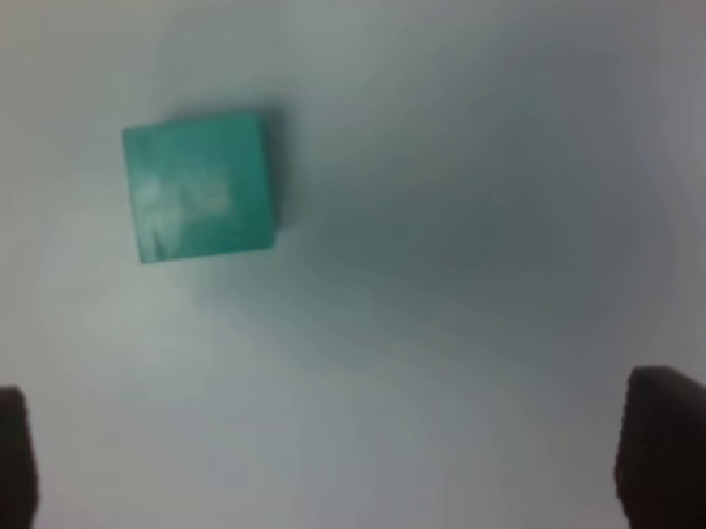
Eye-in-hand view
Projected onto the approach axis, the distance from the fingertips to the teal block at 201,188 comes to 0.115 m.
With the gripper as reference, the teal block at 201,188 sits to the left.
